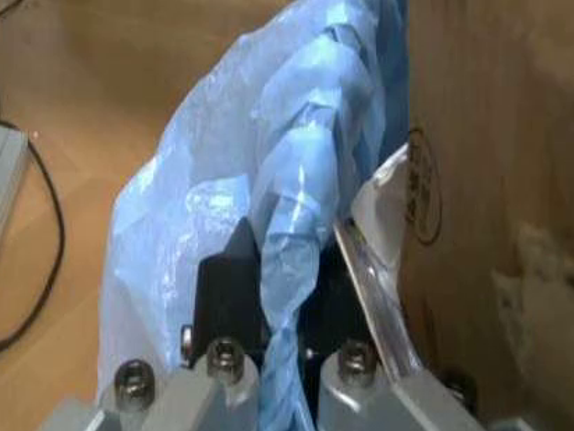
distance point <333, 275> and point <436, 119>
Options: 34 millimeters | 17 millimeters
34 millimeters
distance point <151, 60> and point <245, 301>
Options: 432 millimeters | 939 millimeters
939 millimeters
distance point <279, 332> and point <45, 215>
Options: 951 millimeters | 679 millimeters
679 millimeters
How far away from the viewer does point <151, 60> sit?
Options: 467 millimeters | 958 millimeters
958 millimeters
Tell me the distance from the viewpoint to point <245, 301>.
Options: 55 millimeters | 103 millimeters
103 millimeters
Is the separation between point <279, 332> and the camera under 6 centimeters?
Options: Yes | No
No
